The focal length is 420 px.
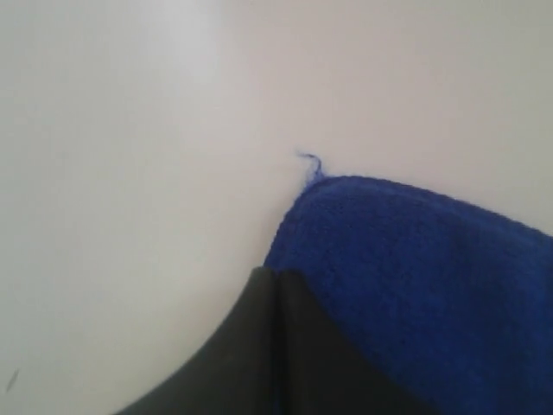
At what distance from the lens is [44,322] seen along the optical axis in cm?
13.5

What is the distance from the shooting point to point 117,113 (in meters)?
0.17

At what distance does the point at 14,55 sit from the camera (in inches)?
7.81

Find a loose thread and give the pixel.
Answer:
[311,159]

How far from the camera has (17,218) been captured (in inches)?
6.10

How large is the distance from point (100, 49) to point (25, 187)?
7.1 centimetres

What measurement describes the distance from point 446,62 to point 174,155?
0.359 feet

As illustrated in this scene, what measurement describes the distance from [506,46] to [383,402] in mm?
152

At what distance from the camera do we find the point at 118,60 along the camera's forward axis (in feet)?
0.62

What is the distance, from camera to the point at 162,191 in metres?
0.15

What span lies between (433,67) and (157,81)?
111 mm

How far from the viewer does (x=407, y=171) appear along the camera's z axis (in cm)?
14.4

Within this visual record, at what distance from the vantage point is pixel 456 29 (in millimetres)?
172

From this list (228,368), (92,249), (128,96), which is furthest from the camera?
(128,96)

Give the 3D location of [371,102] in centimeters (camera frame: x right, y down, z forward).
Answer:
(3.6, -3.2, 16.0)

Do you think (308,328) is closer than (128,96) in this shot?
Yes

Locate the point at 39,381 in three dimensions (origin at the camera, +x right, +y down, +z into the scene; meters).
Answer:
(-0.069, 0.057, 0.126)

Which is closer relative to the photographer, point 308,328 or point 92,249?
point 308,328
